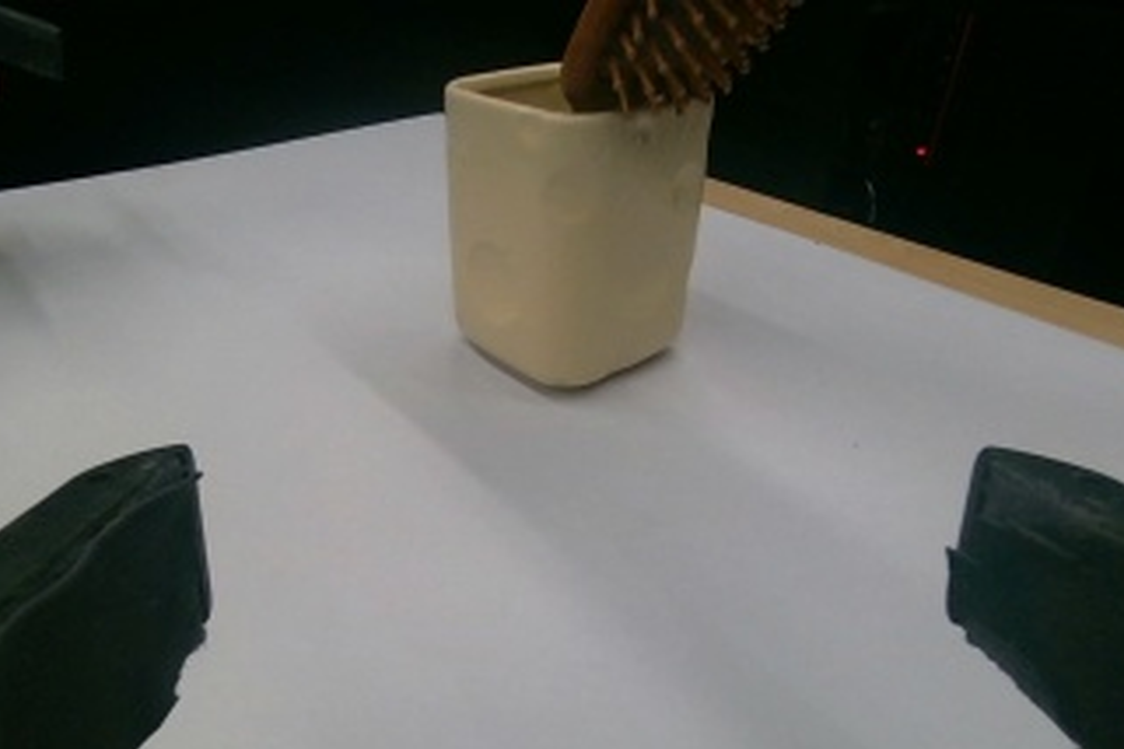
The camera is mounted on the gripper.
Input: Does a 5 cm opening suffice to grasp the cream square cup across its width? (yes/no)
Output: no
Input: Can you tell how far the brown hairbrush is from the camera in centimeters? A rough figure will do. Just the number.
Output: 24
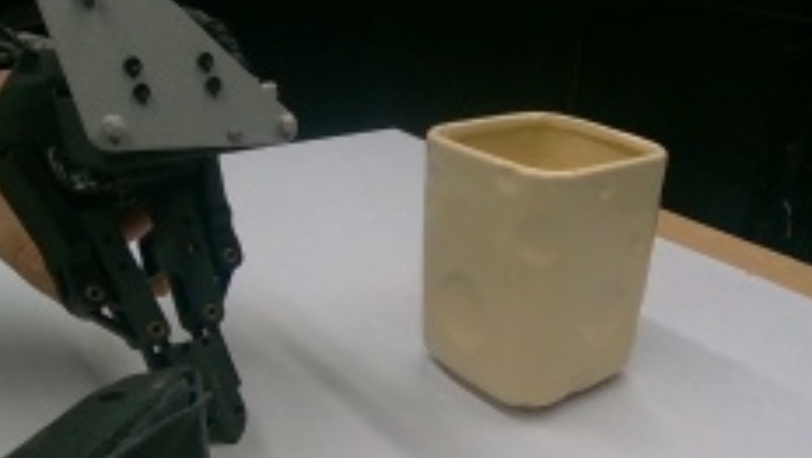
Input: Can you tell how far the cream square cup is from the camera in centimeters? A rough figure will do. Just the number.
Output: 28
